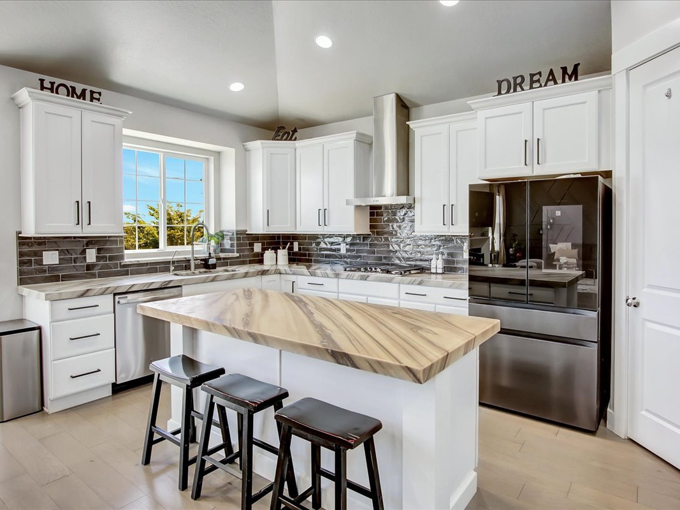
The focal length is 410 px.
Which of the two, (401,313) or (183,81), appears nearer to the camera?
(401,313)

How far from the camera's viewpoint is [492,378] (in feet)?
10.1

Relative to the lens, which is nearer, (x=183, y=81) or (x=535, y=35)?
(x=535, y=35)

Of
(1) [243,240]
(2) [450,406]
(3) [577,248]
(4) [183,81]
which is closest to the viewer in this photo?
(2) [450,406]

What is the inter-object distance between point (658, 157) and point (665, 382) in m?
1.31

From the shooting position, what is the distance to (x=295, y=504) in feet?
5.61

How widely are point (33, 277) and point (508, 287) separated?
3.78 m

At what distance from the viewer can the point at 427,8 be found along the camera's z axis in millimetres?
3134

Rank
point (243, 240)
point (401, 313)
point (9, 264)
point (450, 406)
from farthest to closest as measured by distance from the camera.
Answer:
point (243, 240), point (9, 264), point (401, 313), point (450, 406)

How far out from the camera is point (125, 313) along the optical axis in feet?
11.6

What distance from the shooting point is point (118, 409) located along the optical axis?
3204 mm

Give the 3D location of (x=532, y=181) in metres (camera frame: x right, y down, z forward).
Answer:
(1.35, -0.52, 2.86)

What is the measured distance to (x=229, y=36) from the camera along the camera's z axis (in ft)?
12.1

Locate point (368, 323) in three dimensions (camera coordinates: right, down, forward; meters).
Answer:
(0.14, 0.32, 1.93)

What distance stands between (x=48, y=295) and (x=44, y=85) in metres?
1.80

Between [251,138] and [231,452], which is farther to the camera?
[251,138]

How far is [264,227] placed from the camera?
5.10m

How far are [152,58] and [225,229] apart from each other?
211 centimetres

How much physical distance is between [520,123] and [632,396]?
2057 millimetres

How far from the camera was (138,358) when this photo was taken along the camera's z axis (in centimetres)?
364

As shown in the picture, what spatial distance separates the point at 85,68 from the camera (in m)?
3.56

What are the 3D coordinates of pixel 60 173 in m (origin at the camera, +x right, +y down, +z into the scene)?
(-2.21, -0.64, 3.36)

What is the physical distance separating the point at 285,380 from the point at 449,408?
88 cm
